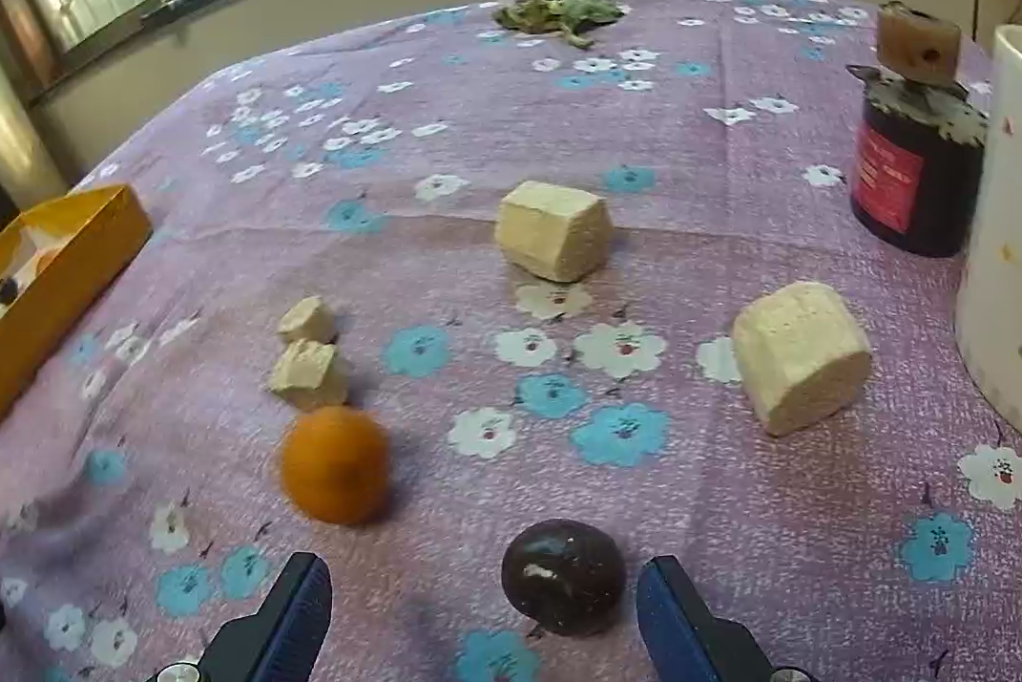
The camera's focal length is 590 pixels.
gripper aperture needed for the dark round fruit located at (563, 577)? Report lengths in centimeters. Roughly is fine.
Maybe 3 centimeters.
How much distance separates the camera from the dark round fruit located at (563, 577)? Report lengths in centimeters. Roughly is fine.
I'd say 12 centimeters.
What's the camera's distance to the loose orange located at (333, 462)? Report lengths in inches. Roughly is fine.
6 inches or so.
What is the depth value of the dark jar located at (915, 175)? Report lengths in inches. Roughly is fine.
It's roughly 6 inches from the lens.
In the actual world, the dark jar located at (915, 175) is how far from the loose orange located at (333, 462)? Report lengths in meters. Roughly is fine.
Estimated: 0.22 meters.
